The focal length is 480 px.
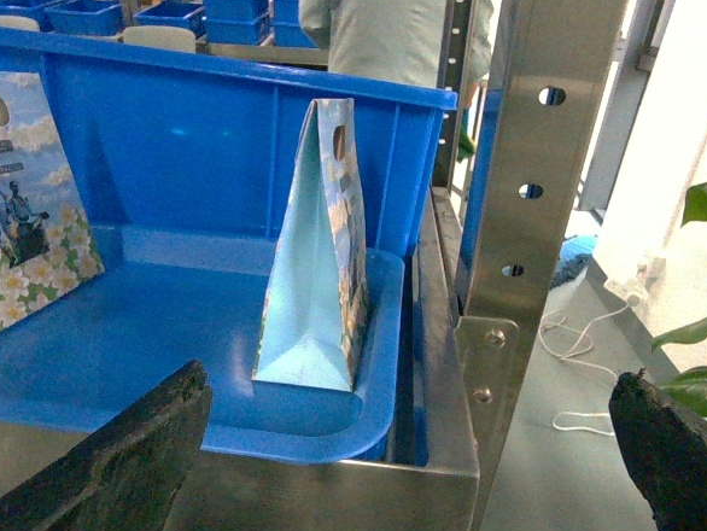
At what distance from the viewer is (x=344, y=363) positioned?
10.81 inches

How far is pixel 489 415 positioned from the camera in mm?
338

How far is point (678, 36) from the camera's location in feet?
4.35

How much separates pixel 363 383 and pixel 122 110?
307 millimetres

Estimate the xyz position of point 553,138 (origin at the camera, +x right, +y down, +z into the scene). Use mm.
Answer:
(104, -66, 250)

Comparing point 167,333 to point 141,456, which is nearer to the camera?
point 141,456

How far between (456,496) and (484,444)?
0.18 meters

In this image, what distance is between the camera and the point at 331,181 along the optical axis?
0.24 meters

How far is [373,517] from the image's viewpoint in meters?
0.20

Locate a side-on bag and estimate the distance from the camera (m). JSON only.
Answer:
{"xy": [316, 260], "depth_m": 0.264}

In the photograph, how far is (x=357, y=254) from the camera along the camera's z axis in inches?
12.87

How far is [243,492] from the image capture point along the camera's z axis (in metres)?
0.19

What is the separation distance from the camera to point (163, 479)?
0.08m

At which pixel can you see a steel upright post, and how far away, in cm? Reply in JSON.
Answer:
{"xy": [538, 150], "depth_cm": 25.3}

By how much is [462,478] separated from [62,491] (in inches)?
6.18

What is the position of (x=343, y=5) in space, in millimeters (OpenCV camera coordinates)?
(-26, -684, 1273)

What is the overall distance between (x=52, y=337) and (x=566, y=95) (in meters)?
0.33

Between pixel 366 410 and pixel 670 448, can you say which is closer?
pixel 670 448

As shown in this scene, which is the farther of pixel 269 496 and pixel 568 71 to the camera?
pixel 568 71
